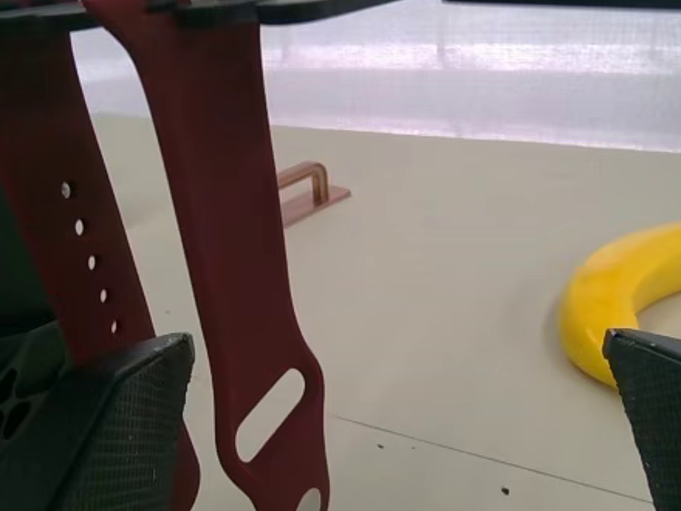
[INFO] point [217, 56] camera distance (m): 0.087
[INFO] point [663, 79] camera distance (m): 0.639
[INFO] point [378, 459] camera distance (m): 0.236
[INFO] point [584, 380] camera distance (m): 0.268
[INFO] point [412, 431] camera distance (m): 0.248
